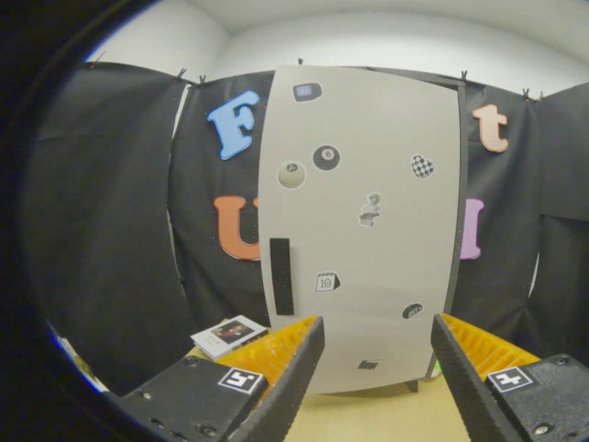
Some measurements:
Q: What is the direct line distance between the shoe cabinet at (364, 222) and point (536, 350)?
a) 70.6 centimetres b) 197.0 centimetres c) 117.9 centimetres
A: c
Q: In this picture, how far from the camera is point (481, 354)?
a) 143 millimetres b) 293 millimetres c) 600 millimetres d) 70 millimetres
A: d
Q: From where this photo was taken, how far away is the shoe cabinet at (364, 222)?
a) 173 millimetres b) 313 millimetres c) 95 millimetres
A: b
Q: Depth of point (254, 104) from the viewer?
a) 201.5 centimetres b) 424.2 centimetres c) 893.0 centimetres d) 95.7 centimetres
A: d
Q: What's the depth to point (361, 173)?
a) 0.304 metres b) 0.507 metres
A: a
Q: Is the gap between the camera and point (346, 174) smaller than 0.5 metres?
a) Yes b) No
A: a
